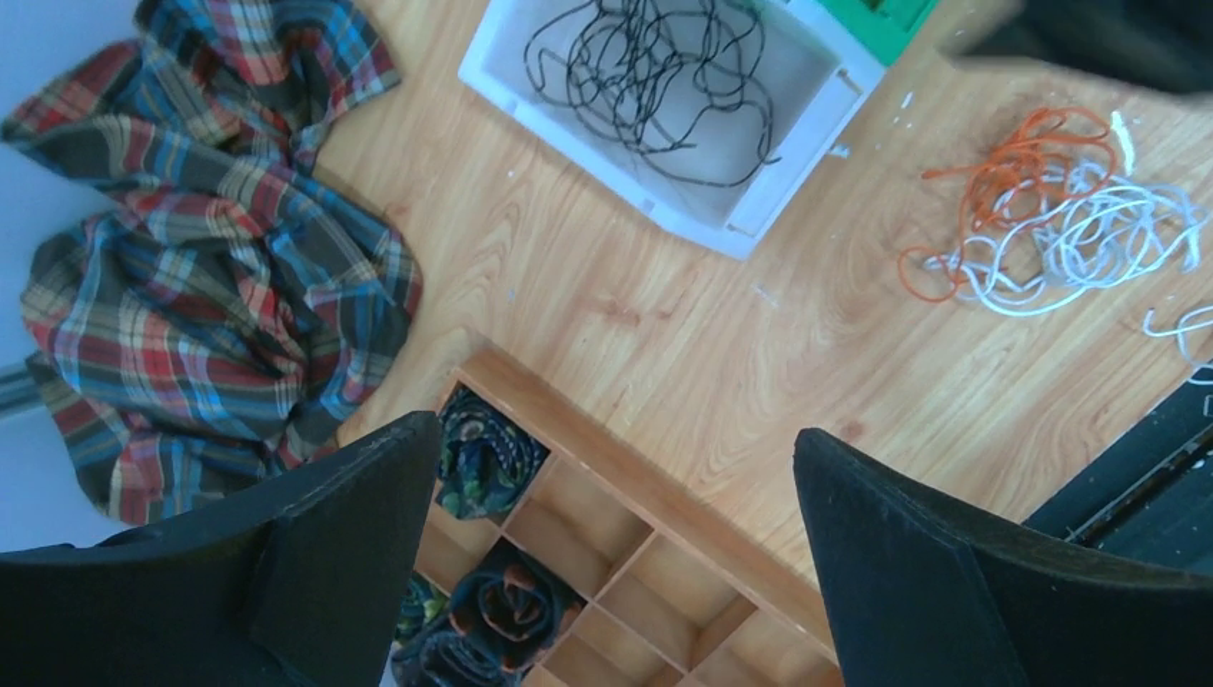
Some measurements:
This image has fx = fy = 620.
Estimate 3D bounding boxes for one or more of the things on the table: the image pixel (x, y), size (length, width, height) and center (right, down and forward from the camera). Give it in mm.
- white cord: [1120, 232]; [123, 74, 26]; [240, -53, 317] mm

